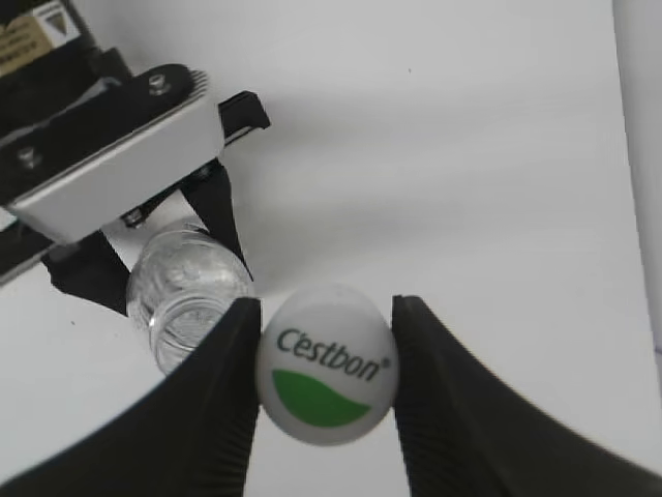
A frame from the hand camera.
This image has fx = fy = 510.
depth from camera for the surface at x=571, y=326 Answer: Around 0.40 m.
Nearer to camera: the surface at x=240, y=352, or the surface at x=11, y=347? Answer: The surface at x=240, y=352.
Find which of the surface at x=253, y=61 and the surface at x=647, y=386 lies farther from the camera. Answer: The surface at x=647, y=386.
